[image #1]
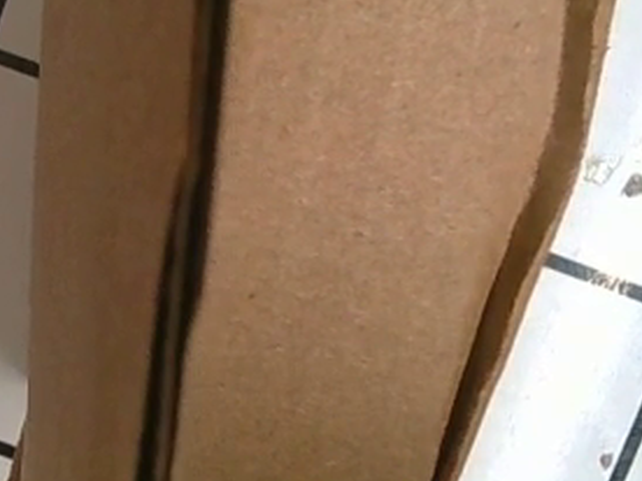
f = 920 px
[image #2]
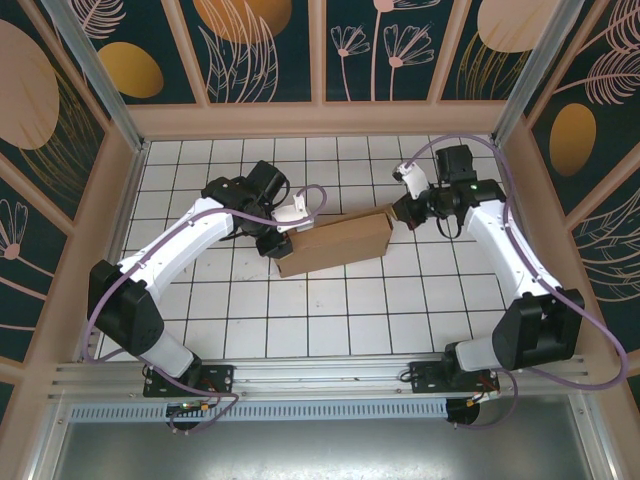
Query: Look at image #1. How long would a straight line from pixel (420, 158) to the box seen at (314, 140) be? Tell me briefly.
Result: approx 9mm
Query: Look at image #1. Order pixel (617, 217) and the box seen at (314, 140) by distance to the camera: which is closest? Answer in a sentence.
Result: The nearer one is the box seen at (314, 140).
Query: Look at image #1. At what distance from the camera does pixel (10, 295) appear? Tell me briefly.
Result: Around 238mm.
